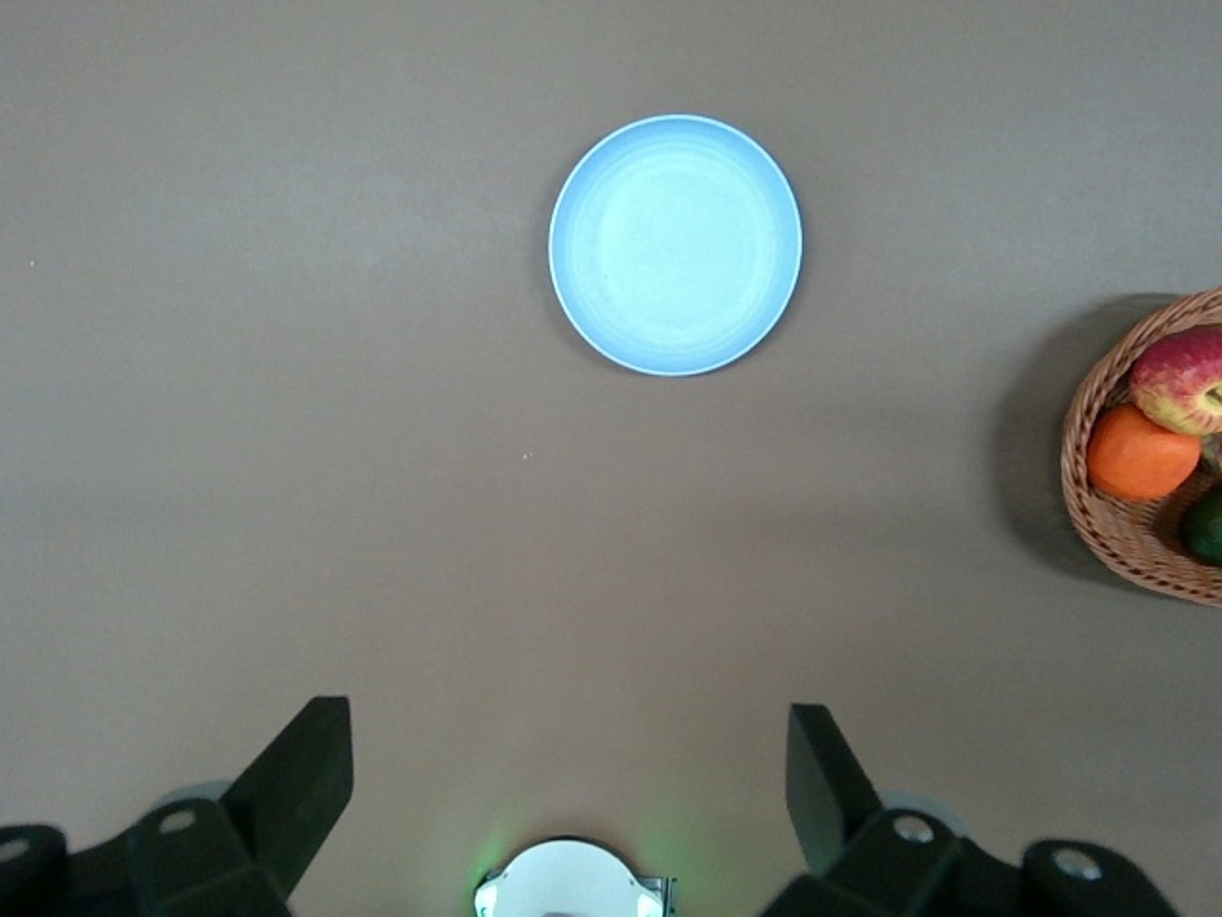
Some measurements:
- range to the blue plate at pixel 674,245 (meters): 0.596
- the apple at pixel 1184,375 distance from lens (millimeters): 500
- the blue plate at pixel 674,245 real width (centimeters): 20.0
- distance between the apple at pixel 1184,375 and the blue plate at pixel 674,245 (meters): 0.372
